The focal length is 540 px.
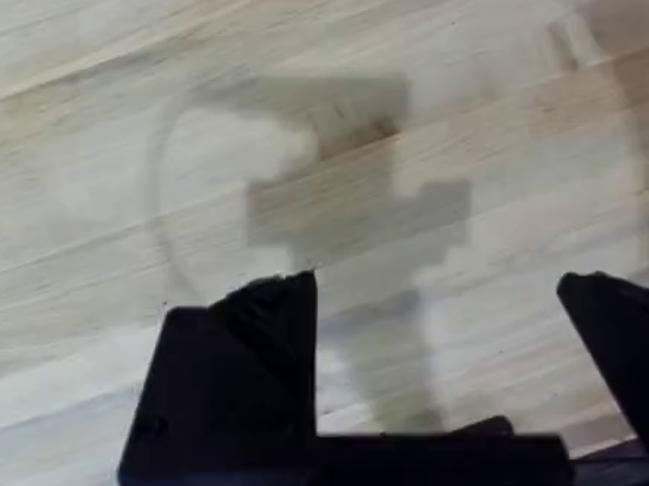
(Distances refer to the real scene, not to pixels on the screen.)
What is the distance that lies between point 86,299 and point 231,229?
14.7cm

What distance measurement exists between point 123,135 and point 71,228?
9.5cm

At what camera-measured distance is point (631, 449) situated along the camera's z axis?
0.534 metres

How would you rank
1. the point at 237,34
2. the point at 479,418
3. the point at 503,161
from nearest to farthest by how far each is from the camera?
the point at 237,34 < the point at 503,161 < the point at 479,418

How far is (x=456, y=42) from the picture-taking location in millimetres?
463

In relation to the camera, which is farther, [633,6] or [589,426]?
[589,426]

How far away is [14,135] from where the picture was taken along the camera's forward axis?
1.504 feet

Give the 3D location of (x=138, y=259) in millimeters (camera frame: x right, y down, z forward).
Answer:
(-168, 15, 482)

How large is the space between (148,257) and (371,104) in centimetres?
24.1

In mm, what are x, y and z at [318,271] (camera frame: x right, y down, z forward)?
(-6, 26, 491)

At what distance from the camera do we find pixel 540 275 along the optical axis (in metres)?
0.503

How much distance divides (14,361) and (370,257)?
34.2 centimetres

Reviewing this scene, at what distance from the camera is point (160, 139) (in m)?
0.465

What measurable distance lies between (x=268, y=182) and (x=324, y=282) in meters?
0.104

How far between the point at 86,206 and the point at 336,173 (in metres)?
0.222

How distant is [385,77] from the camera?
1.527 ft

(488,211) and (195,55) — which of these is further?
(488,211)

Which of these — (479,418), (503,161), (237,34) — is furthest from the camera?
(479,418)

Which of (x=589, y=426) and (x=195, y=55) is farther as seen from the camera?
(x=589, y=426)

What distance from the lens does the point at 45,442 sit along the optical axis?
1.665 ft

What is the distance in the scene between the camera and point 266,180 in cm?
47.6

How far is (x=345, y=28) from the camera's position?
18.00 inches

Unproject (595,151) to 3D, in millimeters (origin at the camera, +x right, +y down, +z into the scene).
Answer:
(242, -82, 485)
